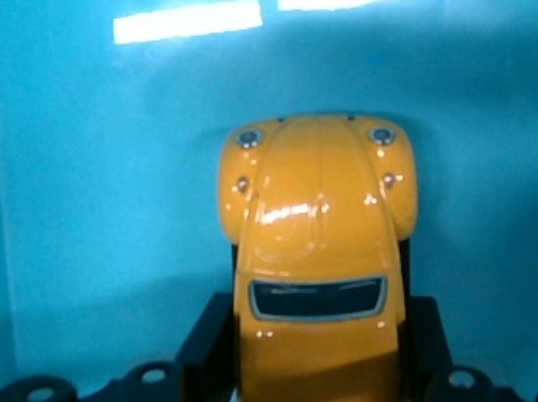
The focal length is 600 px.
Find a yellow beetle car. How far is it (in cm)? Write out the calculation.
Position in the image: (316, 190)
Edge pixels: (235, 301), (405, 301)
Size in pixels = 405 − 235 = 170 px
Actual size ≈ 3.8 cm
Depth = focal length × actual size ÷ size in pixels = 600 × 3.8 ÷ 170 = 13.4 cm
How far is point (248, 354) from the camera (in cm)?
13.0
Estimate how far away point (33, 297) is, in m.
0.182
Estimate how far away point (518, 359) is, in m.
0.179
